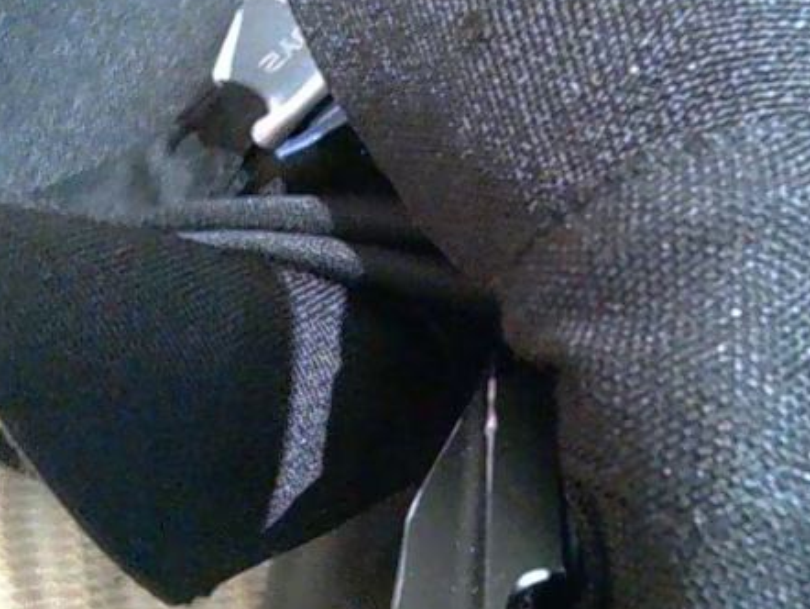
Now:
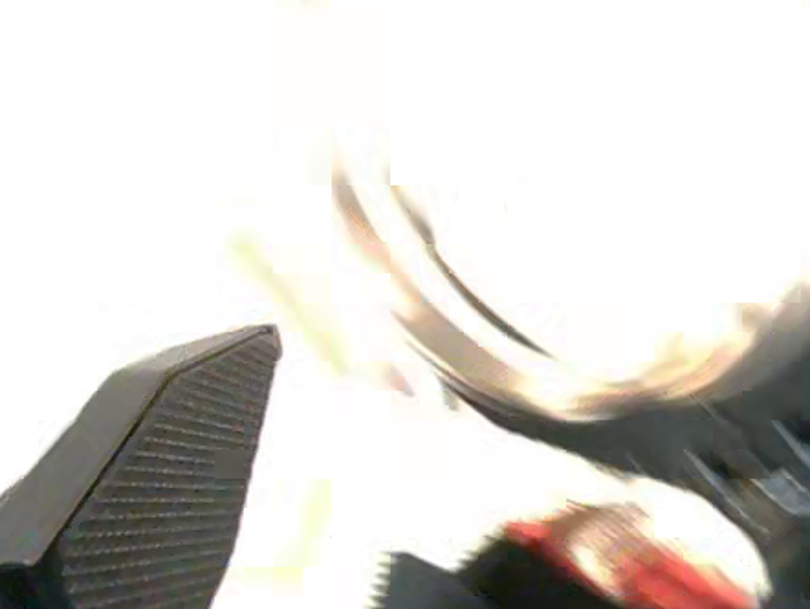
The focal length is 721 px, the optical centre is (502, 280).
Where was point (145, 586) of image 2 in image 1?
on the gripper
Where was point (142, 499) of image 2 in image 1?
on the gripper
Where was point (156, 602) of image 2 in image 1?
on the gripper
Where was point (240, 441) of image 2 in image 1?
on the gripper
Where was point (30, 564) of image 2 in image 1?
on the gripper
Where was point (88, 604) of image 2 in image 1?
on the gripper
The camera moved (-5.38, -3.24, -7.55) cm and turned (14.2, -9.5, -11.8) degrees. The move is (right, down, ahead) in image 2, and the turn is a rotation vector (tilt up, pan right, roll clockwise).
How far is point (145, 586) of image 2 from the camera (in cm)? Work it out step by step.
Match in image 1: it moves with the camera, so can't triangulate
Estimated depth ~ 7.3 cm
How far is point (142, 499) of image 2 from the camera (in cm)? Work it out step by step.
Match in image 1: it moves with the camera, so can't triangulate
Estimated depth ~ 7.3 cm
